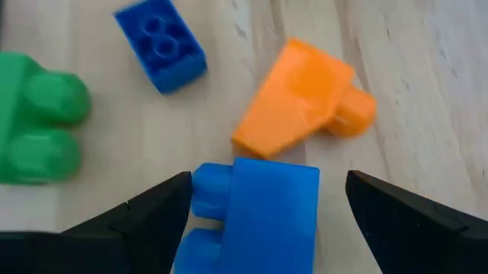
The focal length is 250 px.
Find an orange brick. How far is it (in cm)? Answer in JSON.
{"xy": [300, 99], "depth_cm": 11.8}
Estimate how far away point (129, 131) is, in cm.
14.4
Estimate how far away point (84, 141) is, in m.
0.142
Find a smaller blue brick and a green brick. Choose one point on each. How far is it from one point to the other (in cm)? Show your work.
Smaller blue brick: pixel (159, 44), depth ~ 13.5 cm
Green brick: pixel (38, 125), depth ~ 12.4 cm
Difference across the image ~ 7.4 cm
Depth difference = 13.5 - 12.4 = 1.1 cm
Total distance = sqrt(difference across the image**2 + depth difference**2) = sqrt(7.4**2 + 1.1**2) = 7.5 cm
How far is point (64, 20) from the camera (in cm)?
16.0
